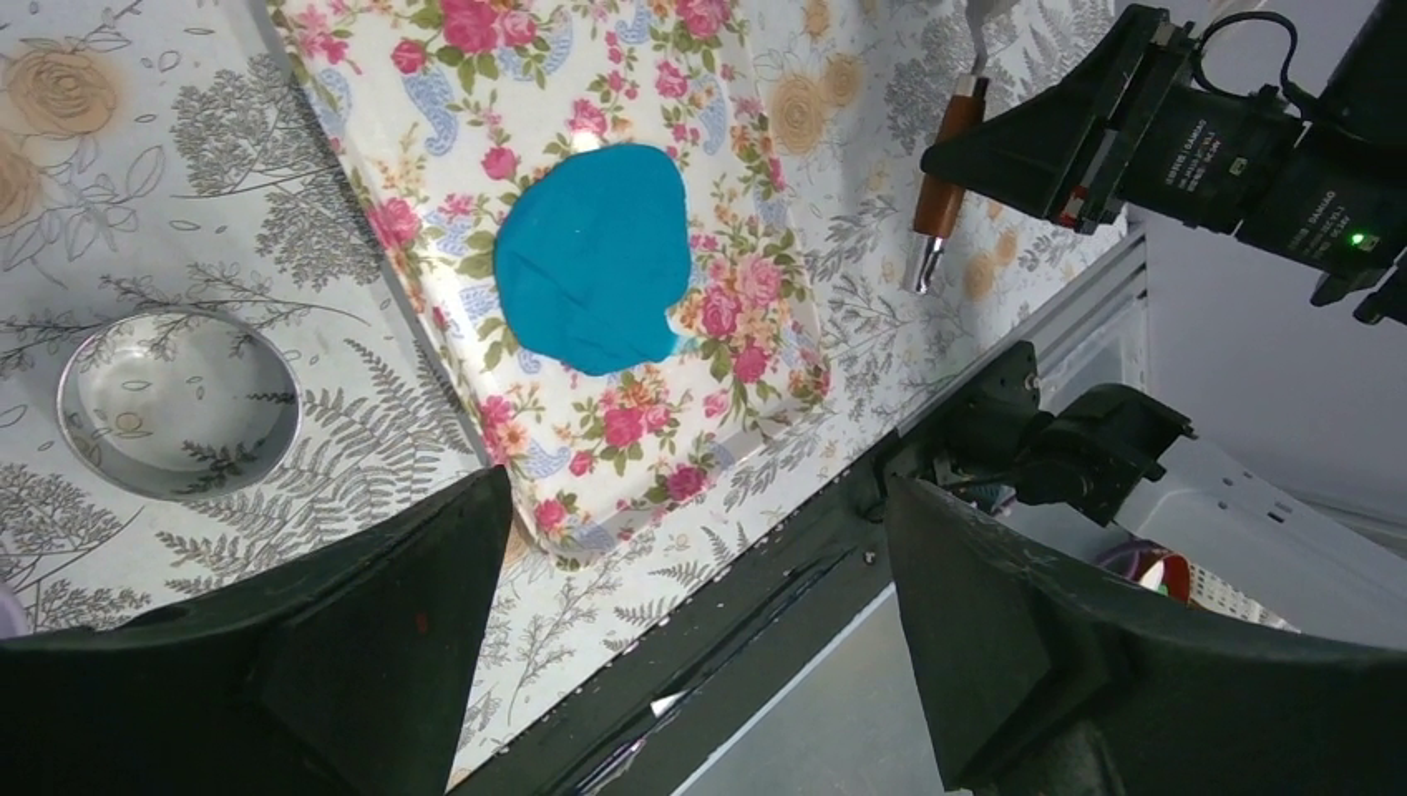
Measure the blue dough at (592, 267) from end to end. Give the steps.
Real size ≈ 10.9 cm
Edge pixels: (583, 152), (601, 374)
Size in pixels = √((601 - 583)² + (374 - 152)²) = 223 px
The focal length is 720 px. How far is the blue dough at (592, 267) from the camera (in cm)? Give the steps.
Distance from the camera = focal length × real size / size in pixels = 720 × 10.9 / 223 = 35.2 cm
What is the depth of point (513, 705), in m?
0.389
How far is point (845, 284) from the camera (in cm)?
47.3
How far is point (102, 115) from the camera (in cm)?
24.4
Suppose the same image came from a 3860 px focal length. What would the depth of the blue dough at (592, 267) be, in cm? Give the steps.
Distance from the camera = focal length × real size / size in pixels = 3860 × 10.9 / 223 = 188.7 cm
